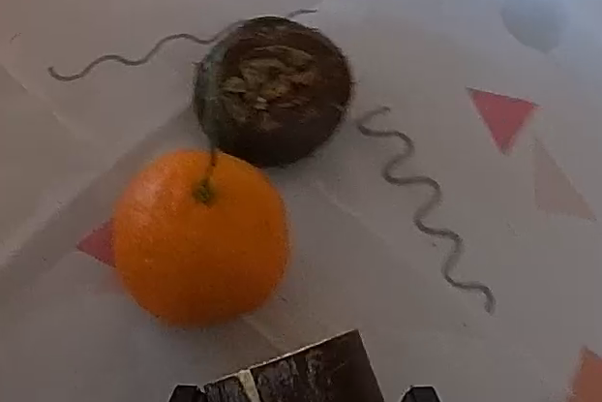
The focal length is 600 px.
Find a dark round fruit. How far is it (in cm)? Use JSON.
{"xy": [273, 91], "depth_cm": 15.1}
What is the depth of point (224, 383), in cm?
11.2
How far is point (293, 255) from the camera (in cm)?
15.6
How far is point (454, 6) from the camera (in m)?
0.207
